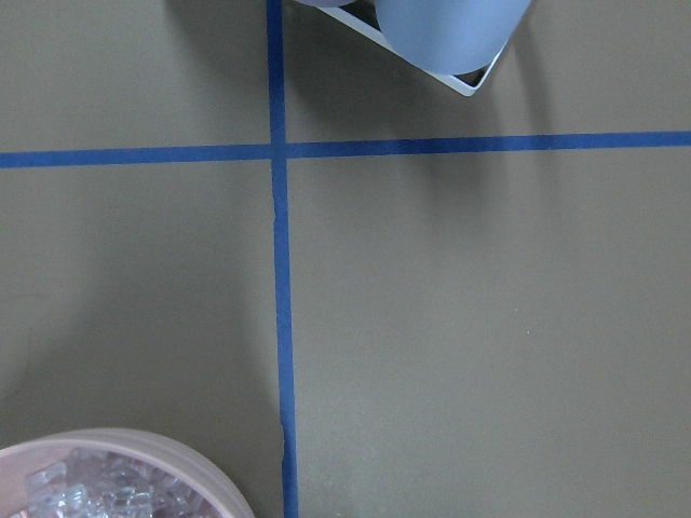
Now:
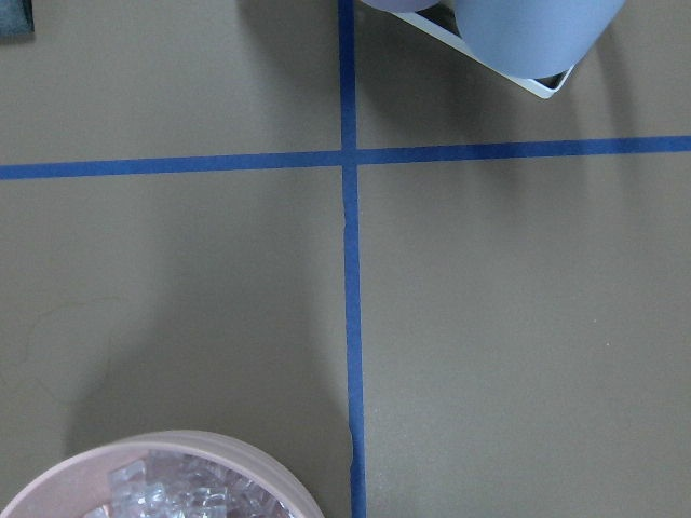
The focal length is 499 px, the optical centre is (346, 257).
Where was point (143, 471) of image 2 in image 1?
[63, 473]
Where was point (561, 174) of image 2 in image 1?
[484, 169]
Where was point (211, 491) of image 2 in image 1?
[135, 490]
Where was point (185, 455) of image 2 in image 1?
[108, 454]
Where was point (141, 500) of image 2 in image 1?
[61, 502]
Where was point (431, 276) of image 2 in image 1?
[360, 269]
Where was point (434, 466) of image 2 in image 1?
[365, 456]
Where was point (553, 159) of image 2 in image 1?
[475, 154]
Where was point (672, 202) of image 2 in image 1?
[585, 196]
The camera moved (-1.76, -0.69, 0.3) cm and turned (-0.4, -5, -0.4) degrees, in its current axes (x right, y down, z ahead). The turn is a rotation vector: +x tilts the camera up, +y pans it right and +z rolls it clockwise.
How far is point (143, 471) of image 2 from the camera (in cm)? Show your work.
In image 1: (63, 473)
Lens distortion: small
Corrected for the turn = (63, 473) rotated by (0.4, 5, 0.4) degrees = (117, 458)
Parallax in x = 117 - 143 = -26 px
Pixels from centre = 117 - 346 = -229 px
Depth = (focal length * move right - pixels from centre * move ahead) / parallax = (499 * (-1.76) - (-229) * 0.3) / (-26) = (-878.24 - (-68.7)) / (-26) = -809.54 / (-26) = 31.1 cm
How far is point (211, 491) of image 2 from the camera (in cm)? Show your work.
In image 1: (135, 490)
Lens distortion: small
Corrected for the turn = (135, 490) rotated by (0.4, 5, 0.4) degrees = (184, 477)
Parallax in x = 184 - 211 = -27 px
Pixels from centre = 184 - 346 = -162 px
Depth = (focal length * move right - pixels from centre * move ahead) / parallax = (499 * (-1.76) - (-162) * 0.3) / (-27) = (-878.24 - (-48.6)) / (-27) = -829.64 / (-27) = 30.7 cm
